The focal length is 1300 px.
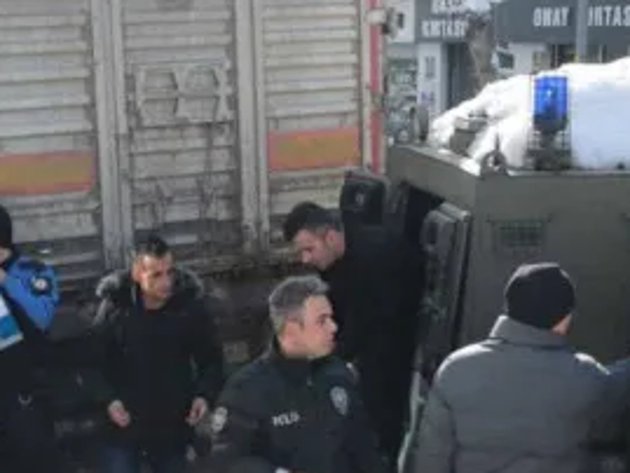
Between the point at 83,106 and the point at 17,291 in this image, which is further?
the point at 83,106

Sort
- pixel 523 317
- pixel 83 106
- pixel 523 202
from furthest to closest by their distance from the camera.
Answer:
pixel 83 106, pixel 523 202, pixel 523 317

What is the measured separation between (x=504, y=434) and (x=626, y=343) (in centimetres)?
120

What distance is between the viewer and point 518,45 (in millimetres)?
24803

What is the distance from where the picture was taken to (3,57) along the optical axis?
249 inches

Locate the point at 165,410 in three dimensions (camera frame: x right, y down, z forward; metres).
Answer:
(-0.60, 0.70, 5.15)

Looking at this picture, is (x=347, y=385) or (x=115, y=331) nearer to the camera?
(x=347, y=385)

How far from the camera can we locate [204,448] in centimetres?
583

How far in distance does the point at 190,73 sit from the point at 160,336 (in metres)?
2.18

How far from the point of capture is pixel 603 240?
4935 millimetres

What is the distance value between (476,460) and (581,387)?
38 centimetres

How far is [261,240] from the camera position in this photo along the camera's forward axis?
7.20 meters

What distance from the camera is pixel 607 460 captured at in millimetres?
4588

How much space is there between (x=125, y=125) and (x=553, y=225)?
264 centimetres

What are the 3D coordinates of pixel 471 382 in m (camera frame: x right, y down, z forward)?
(0.47, 0.44, 4.00)

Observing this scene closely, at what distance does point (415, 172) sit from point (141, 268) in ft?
4.80

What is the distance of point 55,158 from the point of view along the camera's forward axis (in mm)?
6521

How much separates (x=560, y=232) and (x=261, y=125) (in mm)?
2576

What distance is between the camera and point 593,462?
4.24 m

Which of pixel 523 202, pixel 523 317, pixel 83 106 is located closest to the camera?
pixel 523 317

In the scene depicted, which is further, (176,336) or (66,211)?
(66,211)

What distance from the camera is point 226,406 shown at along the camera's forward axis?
13.8 feet

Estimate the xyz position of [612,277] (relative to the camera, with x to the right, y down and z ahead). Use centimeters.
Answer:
(109, 15, 495)
